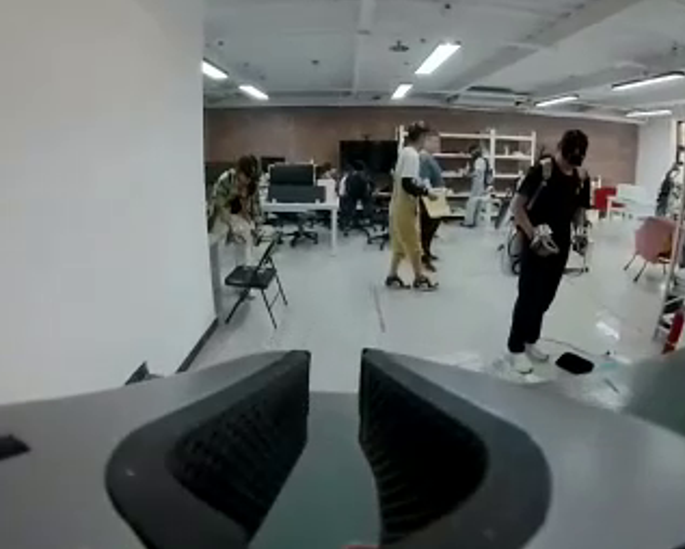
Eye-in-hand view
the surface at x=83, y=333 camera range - 123.0 cm
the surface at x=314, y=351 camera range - 260.5 cm
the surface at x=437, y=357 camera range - 250.9 cm
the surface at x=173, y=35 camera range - 157.0 cm
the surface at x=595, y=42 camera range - 250.0 cm
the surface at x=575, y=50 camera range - 281.6 cm
